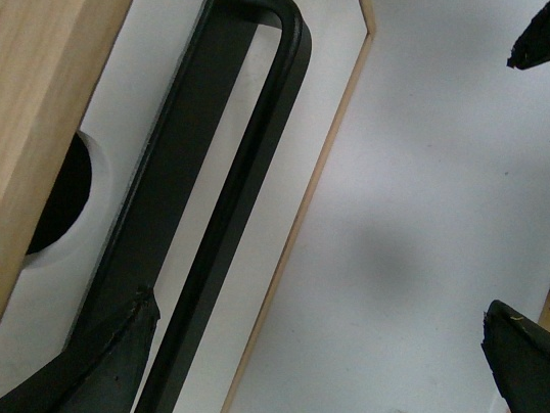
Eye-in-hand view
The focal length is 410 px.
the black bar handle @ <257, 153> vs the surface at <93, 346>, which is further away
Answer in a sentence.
Of the black bar handle @ <257, 153> and the surface at <93, 346>, the more distant from the viewpoint is the black bar handle @ <257, 153>.
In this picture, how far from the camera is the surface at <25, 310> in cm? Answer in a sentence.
The surface at <25, 310> has a depth from the camera of 11.0 cm.
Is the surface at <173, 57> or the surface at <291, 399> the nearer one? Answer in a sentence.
Looking at the surface at <173, 57> and the surface at <291, 399>, the camera sits closer to the surface at <173, 57>.
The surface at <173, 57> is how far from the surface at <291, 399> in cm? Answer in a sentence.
The surface at <291, 399> and the surface at <173, 57> are 23.8 cm apart.
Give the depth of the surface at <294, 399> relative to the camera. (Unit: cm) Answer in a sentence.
From the viewpoint of this photo, the surface at <294, 399> is 27.7 cm away.
